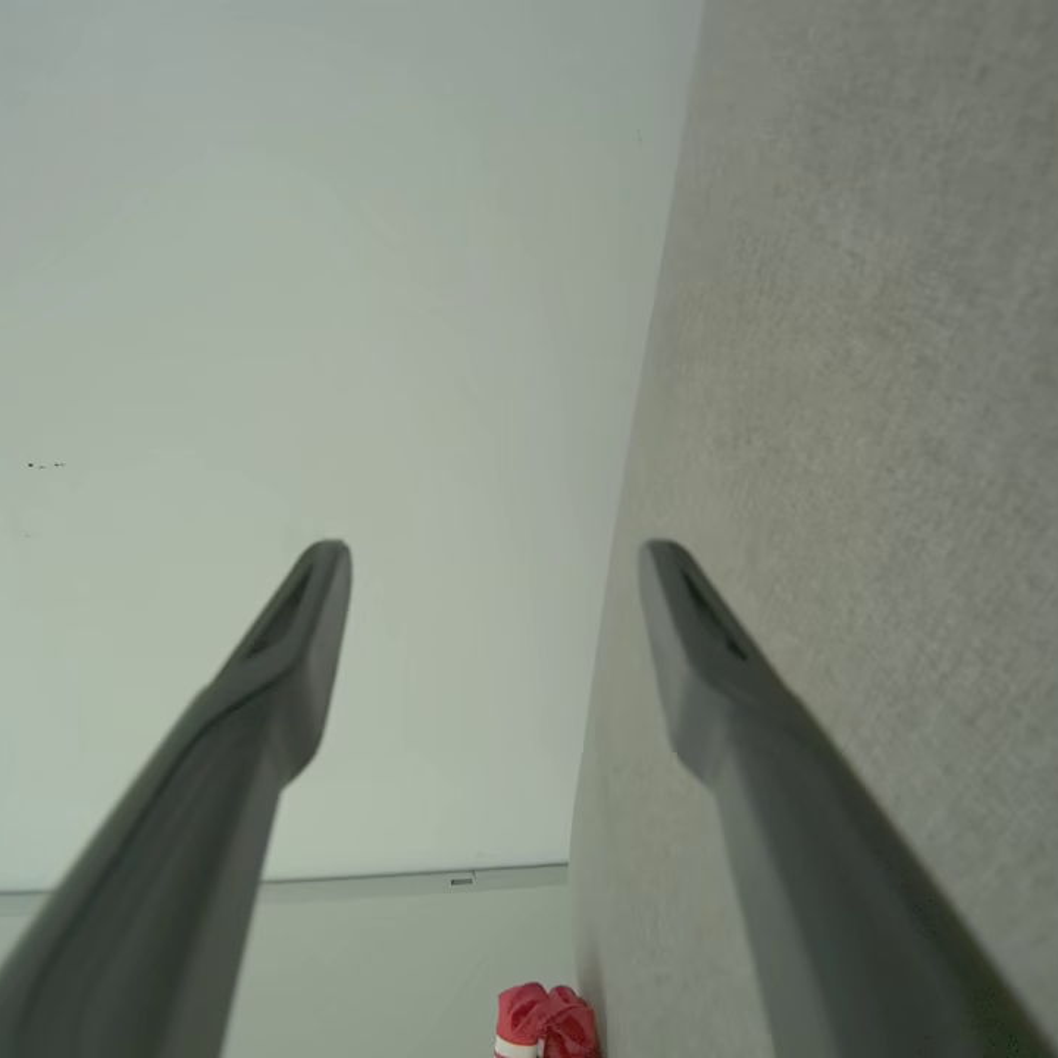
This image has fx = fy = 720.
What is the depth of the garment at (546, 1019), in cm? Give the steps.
Real size ≈ 7.1 cm
Edges: (497, 1019), (595, 1019)
Size in pixels = 595 - 497 = 98 px
Depth = focal length * real size / size in pixels = 720 * 7.1 / 98 = 52.2 cm
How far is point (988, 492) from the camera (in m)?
0.154
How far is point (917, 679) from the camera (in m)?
0.177
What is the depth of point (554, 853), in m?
1.131
